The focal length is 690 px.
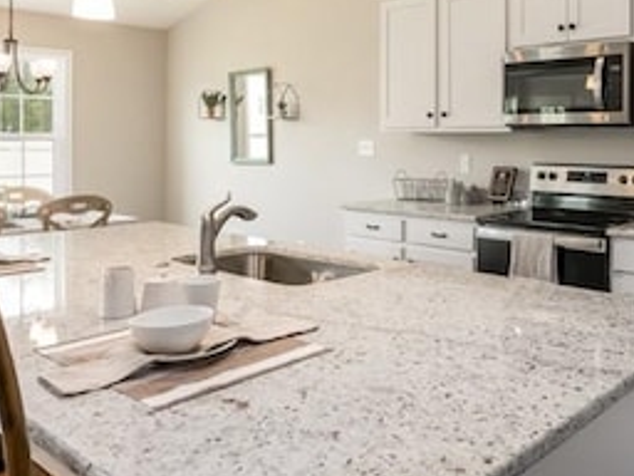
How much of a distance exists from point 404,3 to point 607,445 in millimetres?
3466

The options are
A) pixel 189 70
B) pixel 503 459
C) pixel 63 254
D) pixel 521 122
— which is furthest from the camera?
pixel 189 70

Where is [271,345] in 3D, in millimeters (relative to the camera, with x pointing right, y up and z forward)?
(-71, -202, 1418)

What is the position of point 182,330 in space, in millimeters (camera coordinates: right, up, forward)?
(-221, -157, 1332)

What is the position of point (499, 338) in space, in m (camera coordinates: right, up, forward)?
(0.38, -0.20, 1.38)

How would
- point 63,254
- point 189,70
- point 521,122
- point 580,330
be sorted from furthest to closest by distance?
1. point 189,70
2. point 521,122
3. point 63,254
4. point 580,330

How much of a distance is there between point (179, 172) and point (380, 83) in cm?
280

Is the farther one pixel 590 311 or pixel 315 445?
pixel 590 311

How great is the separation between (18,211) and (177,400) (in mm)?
4746

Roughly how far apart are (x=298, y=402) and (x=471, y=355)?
351 millimetres

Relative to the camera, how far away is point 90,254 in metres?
2.59

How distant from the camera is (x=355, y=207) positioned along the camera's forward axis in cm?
432

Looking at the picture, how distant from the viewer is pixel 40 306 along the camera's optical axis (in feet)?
6.10

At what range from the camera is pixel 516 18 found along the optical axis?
3.48m

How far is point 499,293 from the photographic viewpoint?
1.74 metres

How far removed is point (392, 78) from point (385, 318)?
2.99 m

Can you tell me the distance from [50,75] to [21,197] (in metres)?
1.08

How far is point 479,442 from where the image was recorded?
0.95 metres

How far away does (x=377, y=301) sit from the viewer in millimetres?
1726

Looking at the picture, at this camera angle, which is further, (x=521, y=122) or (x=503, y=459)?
(x=521, y=122)

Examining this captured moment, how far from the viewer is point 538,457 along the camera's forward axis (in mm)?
928

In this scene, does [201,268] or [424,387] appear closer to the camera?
[424,387]

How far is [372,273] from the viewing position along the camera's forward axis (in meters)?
2.07
